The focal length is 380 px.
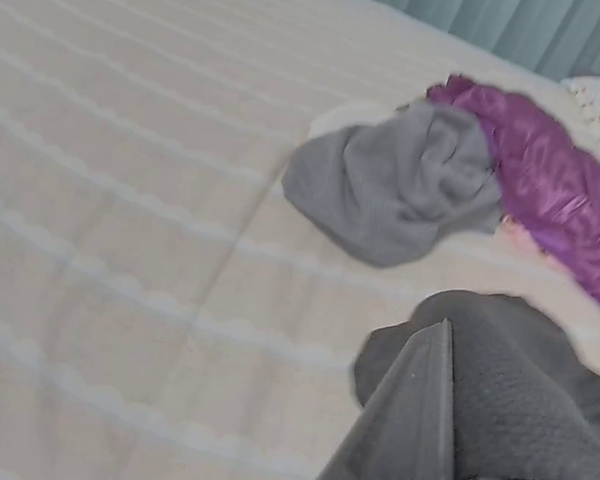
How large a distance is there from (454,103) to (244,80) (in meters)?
0.282

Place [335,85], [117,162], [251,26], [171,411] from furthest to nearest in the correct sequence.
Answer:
[251,26], [335,85], [117,162], [171,411]

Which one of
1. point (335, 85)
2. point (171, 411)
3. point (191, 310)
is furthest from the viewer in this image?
point (335, 85)

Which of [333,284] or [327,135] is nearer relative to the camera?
[333,284]

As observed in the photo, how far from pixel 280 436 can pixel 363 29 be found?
81.9cm

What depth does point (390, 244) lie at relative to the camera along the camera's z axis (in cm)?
32.7

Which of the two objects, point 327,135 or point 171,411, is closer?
point 171,411

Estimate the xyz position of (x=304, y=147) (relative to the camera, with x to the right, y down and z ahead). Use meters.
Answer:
(0.002, -0.092, 0.390)

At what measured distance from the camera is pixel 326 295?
31.9 cm

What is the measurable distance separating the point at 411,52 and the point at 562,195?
1.807 ft

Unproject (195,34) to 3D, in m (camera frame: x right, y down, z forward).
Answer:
(-0.181, -0.301, 0.564)

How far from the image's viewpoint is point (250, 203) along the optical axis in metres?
0.367

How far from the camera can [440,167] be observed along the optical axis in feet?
1.038

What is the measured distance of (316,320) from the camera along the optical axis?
30.3 centimetres

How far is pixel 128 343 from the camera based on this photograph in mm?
266

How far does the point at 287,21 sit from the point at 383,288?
600 mm

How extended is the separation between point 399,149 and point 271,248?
0.140 m

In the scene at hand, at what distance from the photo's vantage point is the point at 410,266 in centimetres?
35.2

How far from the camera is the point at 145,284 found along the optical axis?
29.6cm

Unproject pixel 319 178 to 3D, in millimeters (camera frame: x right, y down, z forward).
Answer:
(17, -56, 359)

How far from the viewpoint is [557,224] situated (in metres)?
0.373

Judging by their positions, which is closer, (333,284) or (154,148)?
(333,284)

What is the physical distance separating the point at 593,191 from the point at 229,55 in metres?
0.535
